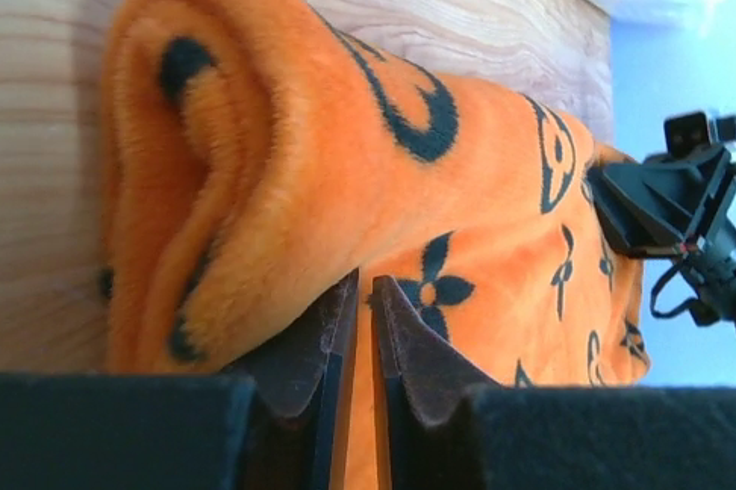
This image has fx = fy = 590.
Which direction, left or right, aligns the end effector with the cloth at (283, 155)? left
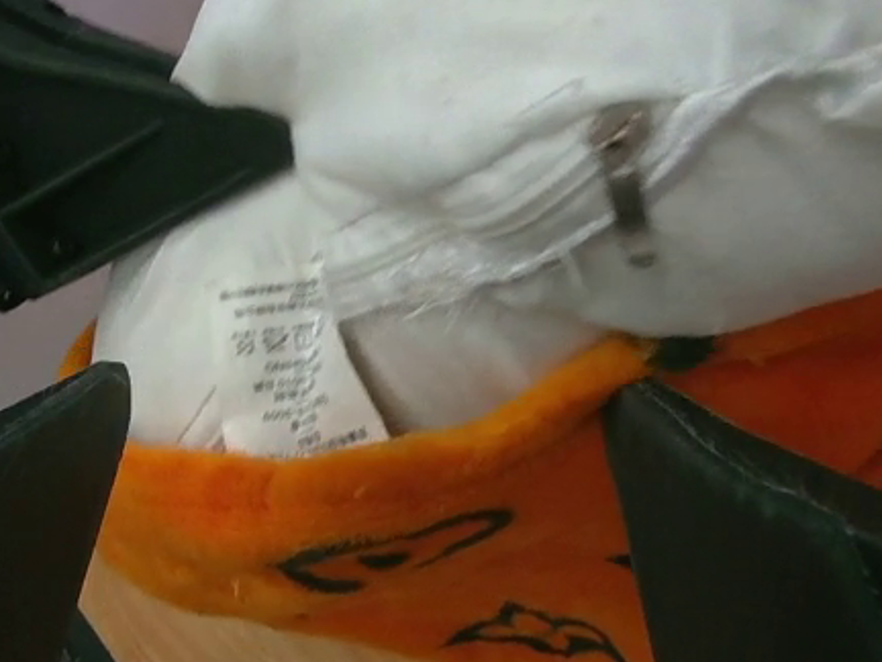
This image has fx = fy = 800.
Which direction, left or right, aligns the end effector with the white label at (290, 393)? left
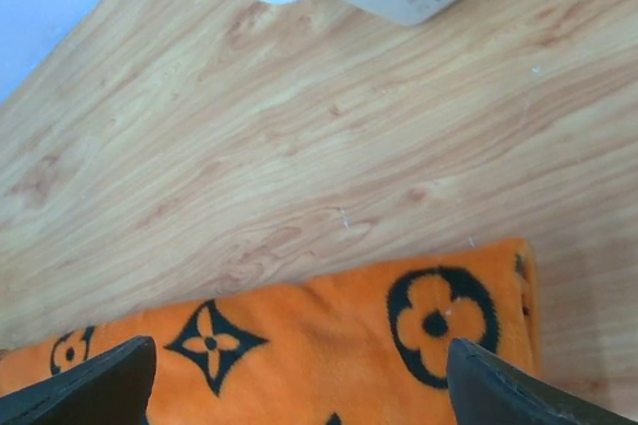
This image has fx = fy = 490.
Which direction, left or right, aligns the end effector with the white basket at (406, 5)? right
